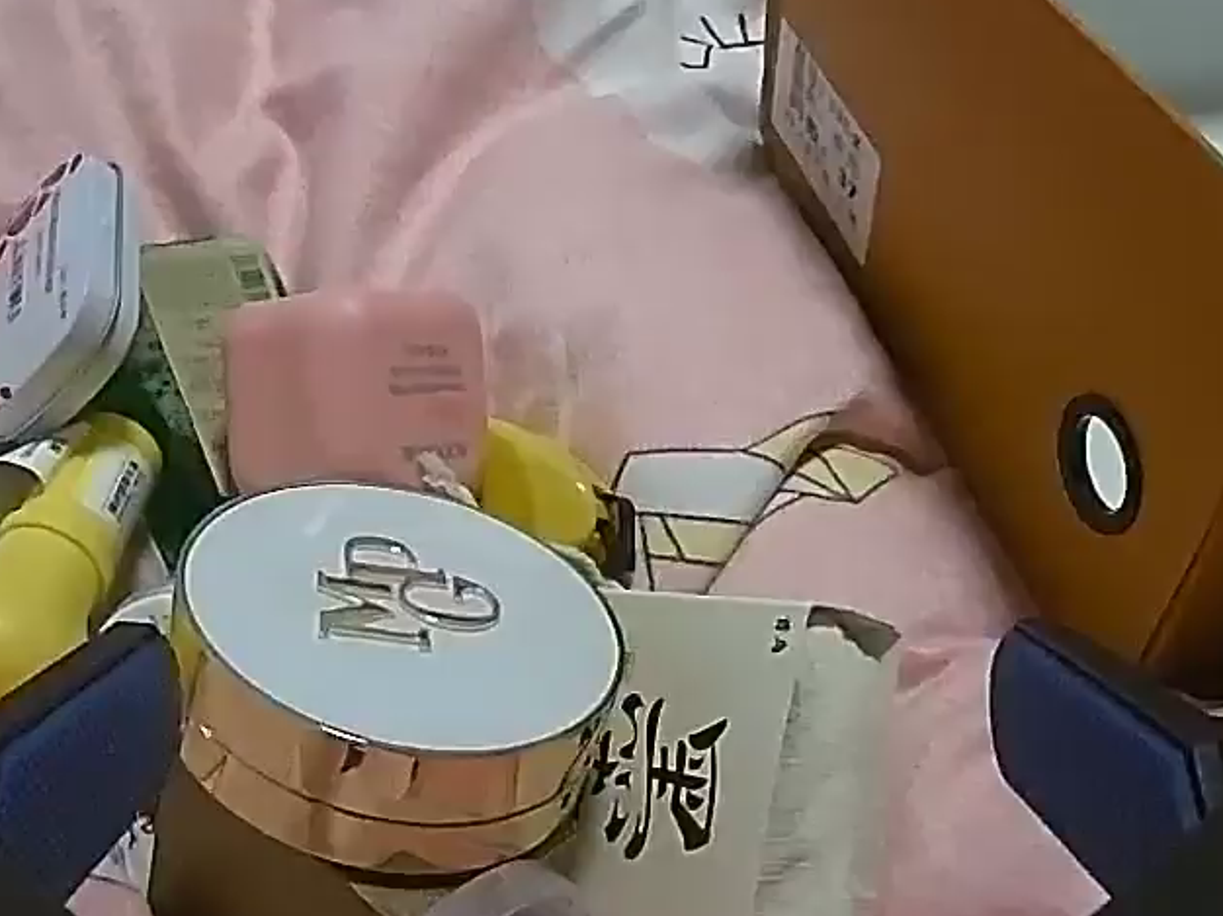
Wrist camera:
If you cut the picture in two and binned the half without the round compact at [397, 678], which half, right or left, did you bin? right
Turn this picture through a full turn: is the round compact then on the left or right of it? left
